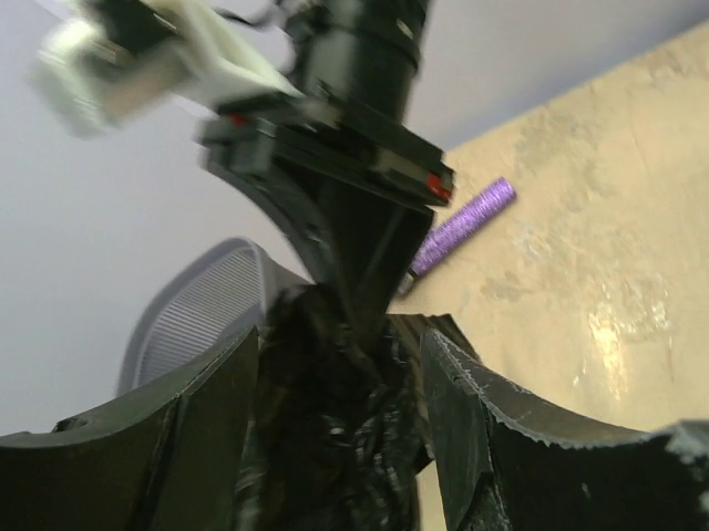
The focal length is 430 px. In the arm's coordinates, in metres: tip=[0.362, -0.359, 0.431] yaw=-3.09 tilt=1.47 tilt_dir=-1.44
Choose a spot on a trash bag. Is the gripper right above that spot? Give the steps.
Trash bag: pixel (334, 439)
Where the gripper would land: (624, 478)
Offset right in the picture ≈ -0.036 m
Offset up in the picture ≈ -0.020 m, ignoring height (the point only appears above the landing spot because of the viewpoint)
Picture right, in the arm's axes = (cos(yaw), sin(yaw)) = (cos(-3.09), sin(-3.09)) = (-0.999, -0.052)
Picture up, in the arm's axes = (-sin(yaw), cos(yaw)) = (0.052, -0.999)
Move = offset right × picture right + offset up × picture up = -0.036 × (-0.999, -0.052) + (-0.020) × (0.052, -0.999) = (0.035, 0.022) m
New position = tip + move = (0.362, -0.359) + (0.035, 0.022) = (0.397, -0.337) m
Length of the move = √(0.035² + 0.022²) = 0.041 m
Lined up (within 0.02 m)? 0.041 ≥ 0.02, so no
